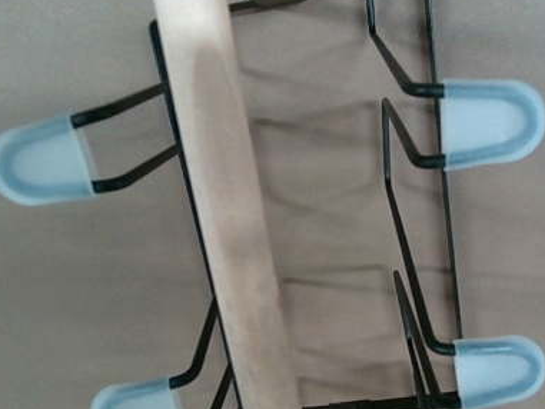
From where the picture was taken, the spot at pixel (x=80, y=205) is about thirty-one centimetres away.
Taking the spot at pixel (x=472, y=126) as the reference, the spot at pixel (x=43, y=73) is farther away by seventeen centimetres.
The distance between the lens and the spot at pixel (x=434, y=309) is thirty centimetres.
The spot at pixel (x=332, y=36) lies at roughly twenty-seven centimetres from the camera.
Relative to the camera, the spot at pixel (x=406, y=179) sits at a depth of twenty-eight centimetres.
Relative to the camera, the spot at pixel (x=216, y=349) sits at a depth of thirty-three centimetres.
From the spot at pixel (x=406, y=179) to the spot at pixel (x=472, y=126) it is sixteen centimetres.
